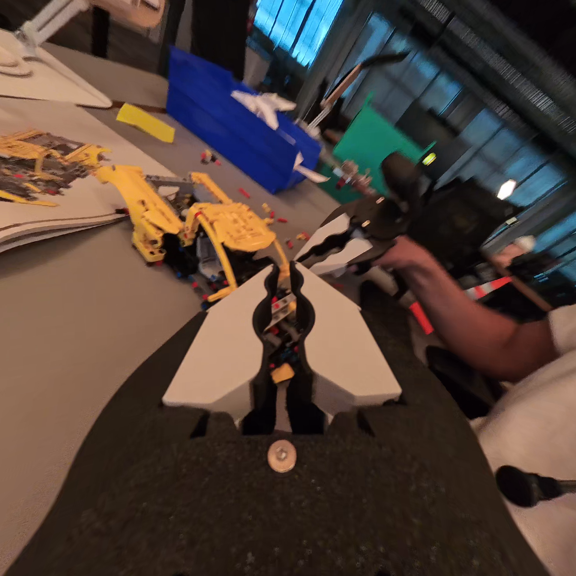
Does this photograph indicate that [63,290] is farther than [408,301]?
No

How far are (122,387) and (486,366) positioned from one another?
0.529 metres

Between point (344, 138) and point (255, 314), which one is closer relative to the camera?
point (255, 314)

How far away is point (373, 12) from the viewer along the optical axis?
458.0 cm

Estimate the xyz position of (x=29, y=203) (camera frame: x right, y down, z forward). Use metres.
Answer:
(-0.196, -0.064, 0.183)

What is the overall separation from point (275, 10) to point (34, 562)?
697.5 centimetres

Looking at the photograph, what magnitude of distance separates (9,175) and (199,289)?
6.76 inches

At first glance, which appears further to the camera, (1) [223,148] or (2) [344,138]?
(2) [344,138]

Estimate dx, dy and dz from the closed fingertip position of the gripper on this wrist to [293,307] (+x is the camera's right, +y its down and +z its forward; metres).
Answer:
(0.006, 0.035, 0.100)

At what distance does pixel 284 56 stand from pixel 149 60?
125.11 inches

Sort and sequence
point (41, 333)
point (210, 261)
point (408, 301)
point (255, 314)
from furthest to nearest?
point (408, 301), point (210, 261), point (41, 333), point (255, 314)

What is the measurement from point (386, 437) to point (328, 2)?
708.7cm

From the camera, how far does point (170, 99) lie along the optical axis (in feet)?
1.508

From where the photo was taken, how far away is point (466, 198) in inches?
46.39

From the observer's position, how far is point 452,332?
0.414 meters

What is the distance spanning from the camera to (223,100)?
426 millimetres

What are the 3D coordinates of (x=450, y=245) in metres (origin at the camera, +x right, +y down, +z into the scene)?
(0.703, -0.185, 1.044)

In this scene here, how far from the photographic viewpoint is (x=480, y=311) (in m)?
0.405

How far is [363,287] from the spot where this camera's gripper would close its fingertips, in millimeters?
296

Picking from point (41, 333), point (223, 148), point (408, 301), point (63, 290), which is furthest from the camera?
point (408, 301)

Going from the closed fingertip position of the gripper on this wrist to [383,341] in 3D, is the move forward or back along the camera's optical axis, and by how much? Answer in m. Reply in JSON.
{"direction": "back", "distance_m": 0.071}

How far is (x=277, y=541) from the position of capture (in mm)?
39

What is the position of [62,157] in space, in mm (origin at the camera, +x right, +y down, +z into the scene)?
(-234, -135, 251)

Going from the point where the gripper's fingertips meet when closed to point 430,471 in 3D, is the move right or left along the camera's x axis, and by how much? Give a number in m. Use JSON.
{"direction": "right", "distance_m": 0.028}

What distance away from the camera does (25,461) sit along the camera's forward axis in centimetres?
11.4

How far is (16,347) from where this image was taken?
0.456ft

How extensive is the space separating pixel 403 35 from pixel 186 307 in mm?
6911
